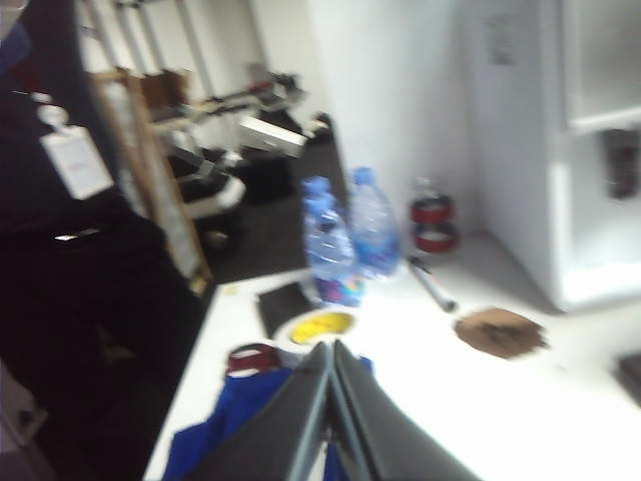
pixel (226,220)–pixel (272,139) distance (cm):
113
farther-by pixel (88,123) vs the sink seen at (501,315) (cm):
Not in this picture.
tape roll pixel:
(312,330)
